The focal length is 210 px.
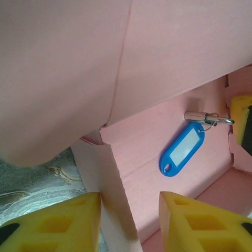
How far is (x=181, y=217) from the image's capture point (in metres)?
0.066

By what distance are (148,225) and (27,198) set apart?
0.297ft

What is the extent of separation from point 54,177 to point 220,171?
156 millimetres

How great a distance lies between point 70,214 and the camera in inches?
2.76

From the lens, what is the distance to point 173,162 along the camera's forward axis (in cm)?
15.1

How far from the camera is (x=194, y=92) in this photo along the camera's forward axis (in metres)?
0.159

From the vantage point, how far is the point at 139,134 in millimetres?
133

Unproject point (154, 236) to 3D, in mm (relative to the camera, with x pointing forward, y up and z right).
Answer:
(153, -83, 21)

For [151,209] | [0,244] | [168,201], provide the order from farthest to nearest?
[151,209], [168,201], [0,244]

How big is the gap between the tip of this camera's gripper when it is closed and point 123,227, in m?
0.012

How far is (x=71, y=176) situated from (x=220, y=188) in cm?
13.8

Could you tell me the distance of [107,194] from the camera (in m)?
0.082

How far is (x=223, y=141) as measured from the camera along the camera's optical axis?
0.631ft

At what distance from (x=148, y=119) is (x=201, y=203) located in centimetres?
7.0

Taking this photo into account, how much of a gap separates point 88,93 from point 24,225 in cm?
4.5

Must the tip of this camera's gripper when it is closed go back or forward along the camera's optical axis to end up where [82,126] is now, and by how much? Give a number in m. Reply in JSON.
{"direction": "back", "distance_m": 0.034}

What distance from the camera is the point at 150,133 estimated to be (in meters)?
0.139

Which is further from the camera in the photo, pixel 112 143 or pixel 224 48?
pixel 112 143

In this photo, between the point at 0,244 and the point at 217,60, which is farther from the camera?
the point at 217,60

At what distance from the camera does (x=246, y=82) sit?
6.48 inches

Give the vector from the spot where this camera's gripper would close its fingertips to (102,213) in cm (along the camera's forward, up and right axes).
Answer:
(0.6, -0.7, -1.3)

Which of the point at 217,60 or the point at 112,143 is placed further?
the point at 112,143

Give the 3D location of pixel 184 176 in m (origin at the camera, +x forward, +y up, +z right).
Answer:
(0.167, -0.041, 0.048)

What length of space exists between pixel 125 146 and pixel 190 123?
0.059 m

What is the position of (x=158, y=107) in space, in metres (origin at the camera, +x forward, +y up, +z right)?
(0.140, 0.013, 0.022)

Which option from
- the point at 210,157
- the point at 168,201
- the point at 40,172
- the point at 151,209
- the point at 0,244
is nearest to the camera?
the point at 0,244

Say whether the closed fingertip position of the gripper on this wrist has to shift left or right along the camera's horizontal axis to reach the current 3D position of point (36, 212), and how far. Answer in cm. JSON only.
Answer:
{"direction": "left", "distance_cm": 3.3}
